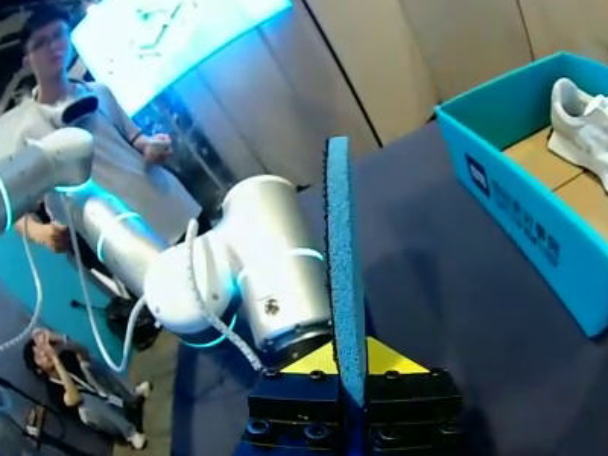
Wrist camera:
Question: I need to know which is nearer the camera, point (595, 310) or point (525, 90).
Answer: point (595, 310)

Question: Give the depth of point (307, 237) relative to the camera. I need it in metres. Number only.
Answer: 0.343

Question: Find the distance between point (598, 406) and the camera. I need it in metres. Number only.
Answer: 0.175

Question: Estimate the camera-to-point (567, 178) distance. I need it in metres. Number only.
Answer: 0.363

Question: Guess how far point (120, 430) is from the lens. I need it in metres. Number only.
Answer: 1.466

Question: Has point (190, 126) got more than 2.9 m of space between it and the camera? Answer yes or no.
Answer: no

